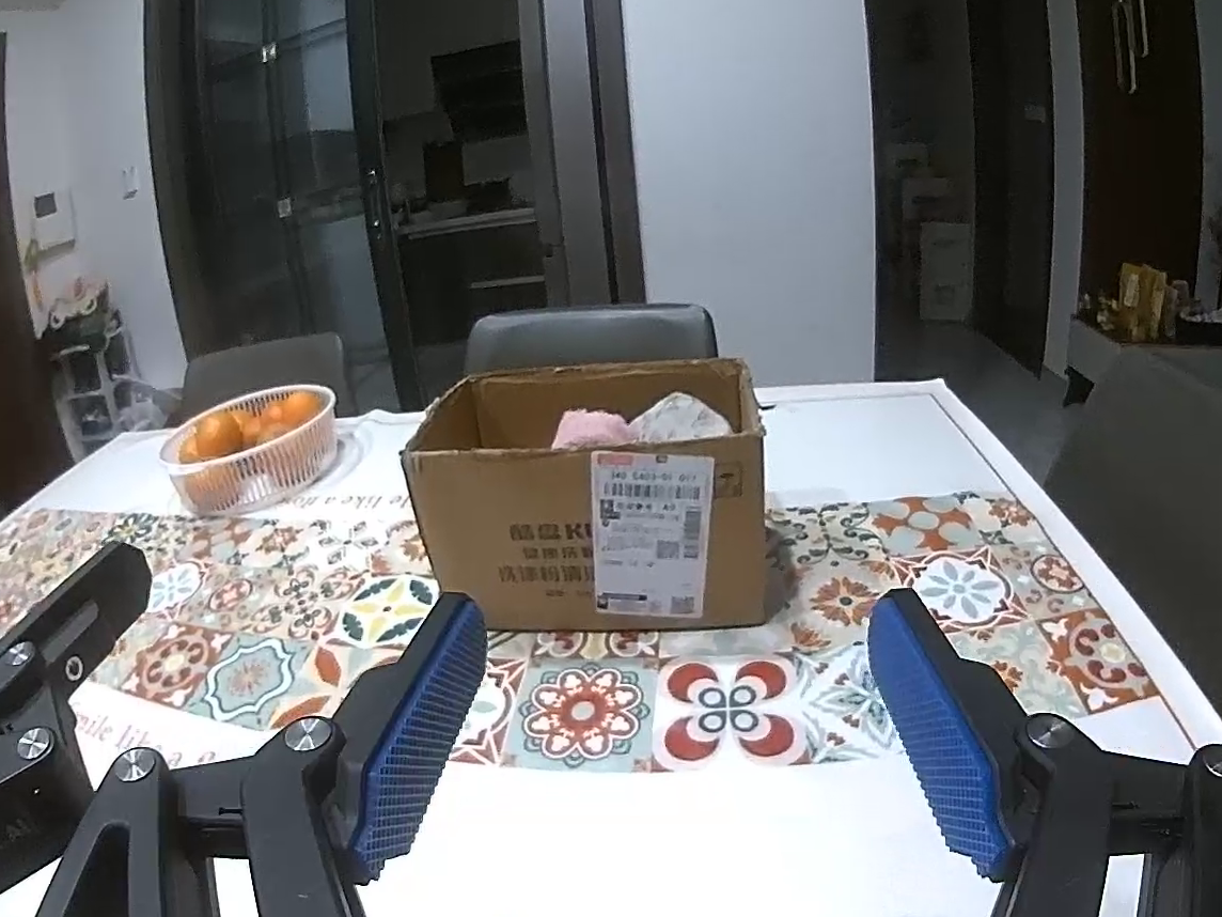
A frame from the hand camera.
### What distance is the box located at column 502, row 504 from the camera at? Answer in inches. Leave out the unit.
16.1

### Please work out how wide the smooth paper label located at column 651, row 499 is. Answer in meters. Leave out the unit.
0.072

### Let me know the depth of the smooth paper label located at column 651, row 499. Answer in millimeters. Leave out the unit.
405

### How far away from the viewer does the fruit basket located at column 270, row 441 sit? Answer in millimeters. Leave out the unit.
640

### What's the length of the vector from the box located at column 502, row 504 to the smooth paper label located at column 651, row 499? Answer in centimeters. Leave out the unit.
9.6

